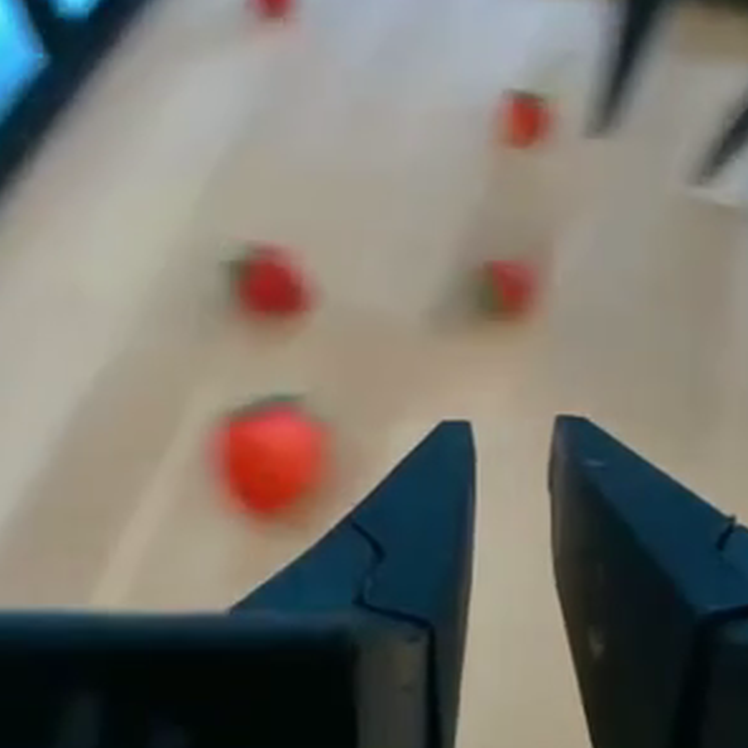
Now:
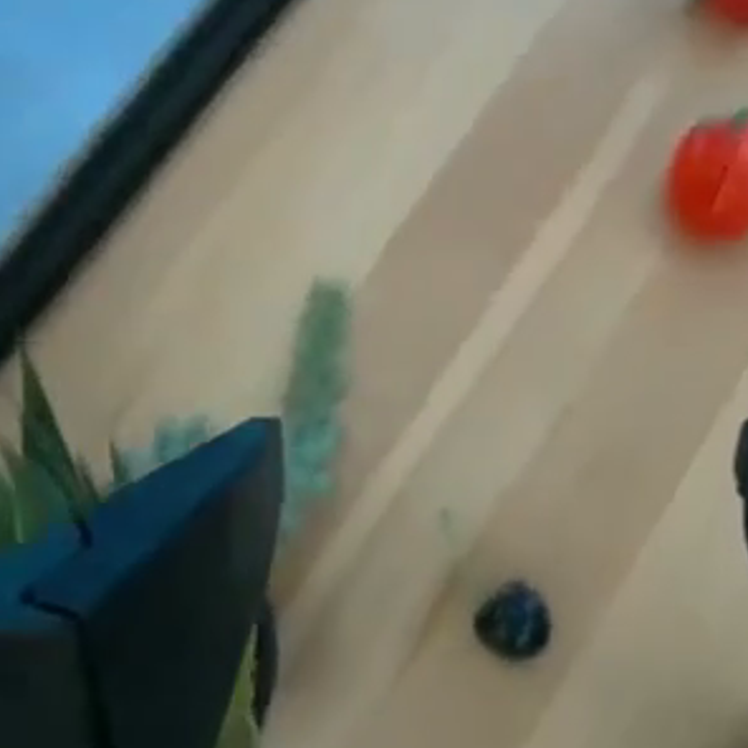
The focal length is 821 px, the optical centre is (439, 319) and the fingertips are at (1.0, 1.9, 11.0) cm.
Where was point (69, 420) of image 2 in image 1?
out of view
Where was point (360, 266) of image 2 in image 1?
out of view
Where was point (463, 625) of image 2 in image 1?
out of view
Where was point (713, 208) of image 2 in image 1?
[257, 484]
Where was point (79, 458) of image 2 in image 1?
out of view
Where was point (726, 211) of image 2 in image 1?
[267, 484]
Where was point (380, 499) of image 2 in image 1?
out of view
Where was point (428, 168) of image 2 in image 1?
[13, 489]
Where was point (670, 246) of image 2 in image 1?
[240, 521]
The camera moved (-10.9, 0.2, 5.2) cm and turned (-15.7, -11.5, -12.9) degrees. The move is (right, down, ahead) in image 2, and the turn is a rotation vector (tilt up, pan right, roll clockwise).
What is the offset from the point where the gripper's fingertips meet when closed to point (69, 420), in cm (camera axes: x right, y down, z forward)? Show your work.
Match in image 1: out of view, so can't triangulate
Depth ≈ 30.9 cm
Right of the camera = (x - centre x) * depth / focal length = (69 - 439) * 30.9 / 821 = -13.9 cm
Down from the camera = (y - centre y) * depth / focal length = (420 - 319) * 30.9 / 821 = 3.8 cm
Offset = (right, down, depth) - fingertips = (-13.9, 3.8, 30.9) - (1.0, 1.9, 11.0) = (-14.9, 1.9, 19.9) cm
Between the fingers? no
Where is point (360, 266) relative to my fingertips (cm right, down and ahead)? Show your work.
Match in image 1: out of view, so can't triangulate
Depth ≈ 32.1 cm
Right of the camera = (x - centre x) * depth / focal length = (360 - 439) * 32.1 / 821 = -3.1 cm
Down from the camera = (y - centre y) * depth / focal length = (266 - 319) * 32.1 / 821 = -2.1 cm
Offset = (right, down, depth) - fingertips = (-3.1, -2.1, 32.1) - (1.0, 1.9, 11.0) = (-4.1, -4.0, 21.1) cm
Between the fingers? no
